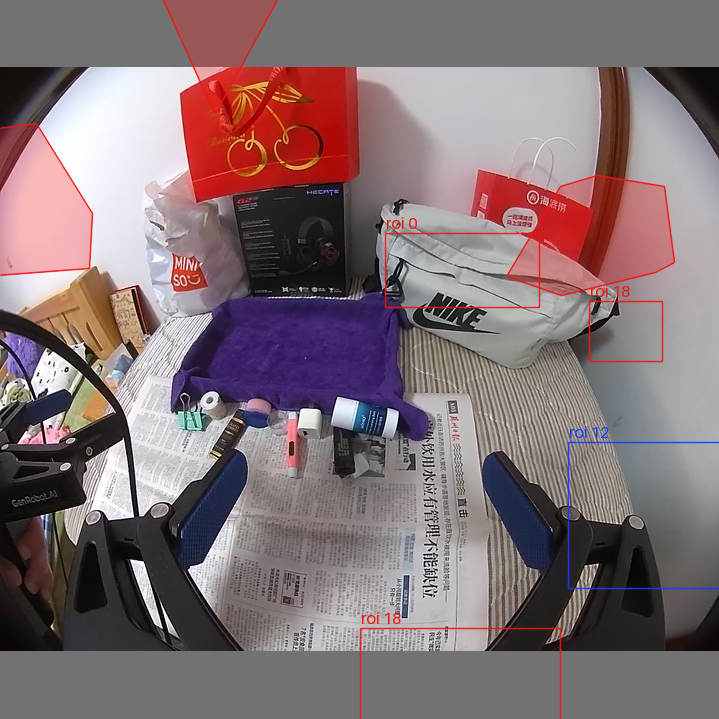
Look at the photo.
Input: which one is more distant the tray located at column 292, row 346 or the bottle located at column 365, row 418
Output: The tray.
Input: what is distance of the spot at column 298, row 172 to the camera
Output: 13.8 inches.
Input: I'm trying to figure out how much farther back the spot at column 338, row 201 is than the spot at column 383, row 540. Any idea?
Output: 6.2 inches.
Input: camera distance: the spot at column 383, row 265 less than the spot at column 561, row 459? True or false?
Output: False.
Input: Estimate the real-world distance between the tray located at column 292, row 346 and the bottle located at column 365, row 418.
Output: 7.9 inches.
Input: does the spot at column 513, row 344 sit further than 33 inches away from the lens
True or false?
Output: False.
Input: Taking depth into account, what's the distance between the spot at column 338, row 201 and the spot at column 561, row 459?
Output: 20.7 inches.
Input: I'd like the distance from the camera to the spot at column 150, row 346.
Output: 18.1 inches.
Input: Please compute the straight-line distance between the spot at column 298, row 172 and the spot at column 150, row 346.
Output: 17.9 inches.
